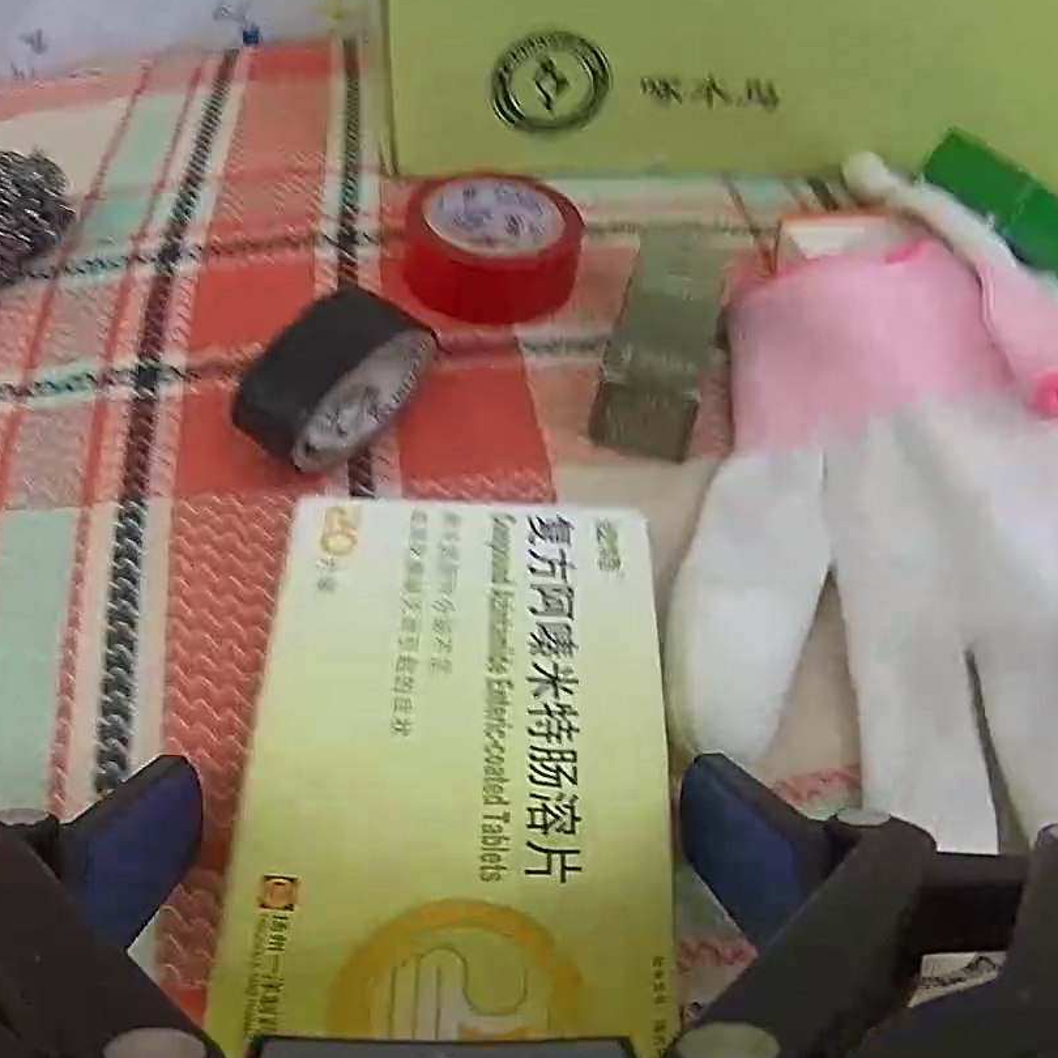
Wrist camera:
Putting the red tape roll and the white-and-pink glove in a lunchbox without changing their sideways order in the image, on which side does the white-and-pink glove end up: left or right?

right

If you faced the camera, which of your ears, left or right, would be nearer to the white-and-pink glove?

left

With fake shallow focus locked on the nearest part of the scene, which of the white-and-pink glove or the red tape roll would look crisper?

the white-and-pink glove

